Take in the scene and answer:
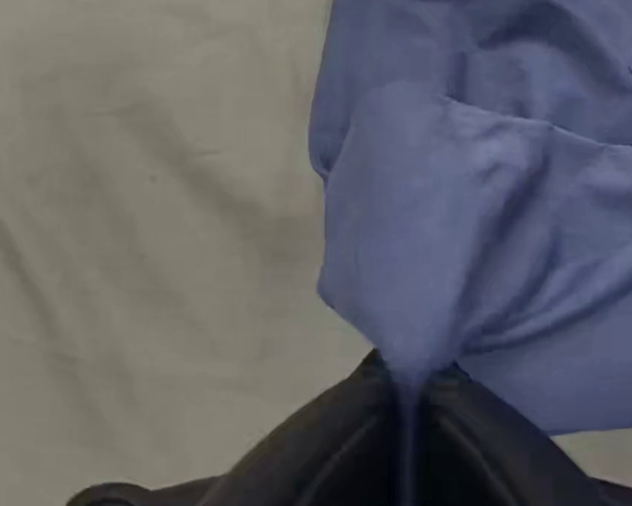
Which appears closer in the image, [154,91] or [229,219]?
[229,219]

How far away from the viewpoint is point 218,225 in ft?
0.691

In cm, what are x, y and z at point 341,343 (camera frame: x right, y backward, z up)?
(1.0, -18.4, -4.0)

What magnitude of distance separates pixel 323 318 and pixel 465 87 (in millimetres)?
130

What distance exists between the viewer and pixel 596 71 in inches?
6.97

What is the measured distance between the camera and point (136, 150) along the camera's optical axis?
0.235 m

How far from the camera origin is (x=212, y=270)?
0.206 m

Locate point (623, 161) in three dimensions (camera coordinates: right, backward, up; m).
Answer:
(0.139, -0.153, 0.038)

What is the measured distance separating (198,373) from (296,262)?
7.2 centimetres

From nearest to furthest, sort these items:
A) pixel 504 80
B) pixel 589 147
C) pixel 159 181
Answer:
1. pixel 589 147
2. pixel 504 80
3. pixel 159 181

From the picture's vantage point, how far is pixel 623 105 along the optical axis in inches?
6.74

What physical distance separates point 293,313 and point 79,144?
183 mm

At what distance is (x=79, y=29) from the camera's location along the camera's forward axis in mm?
286

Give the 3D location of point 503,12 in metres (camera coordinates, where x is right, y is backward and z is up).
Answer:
(0.099, -0.186, 0.130)

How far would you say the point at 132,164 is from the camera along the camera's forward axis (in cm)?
23.3

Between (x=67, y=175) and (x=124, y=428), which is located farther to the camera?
(x=67, y=175)

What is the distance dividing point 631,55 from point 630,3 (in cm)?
5.1

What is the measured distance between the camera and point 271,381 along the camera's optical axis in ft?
0.616

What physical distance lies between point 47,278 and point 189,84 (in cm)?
14.7

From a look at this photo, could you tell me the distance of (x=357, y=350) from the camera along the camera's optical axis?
182 mm

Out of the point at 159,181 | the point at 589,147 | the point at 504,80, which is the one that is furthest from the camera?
the point at 159,181

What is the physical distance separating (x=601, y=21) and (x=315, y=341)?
0.805 feet

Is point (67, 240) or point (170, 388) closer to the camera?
point (170, 388)
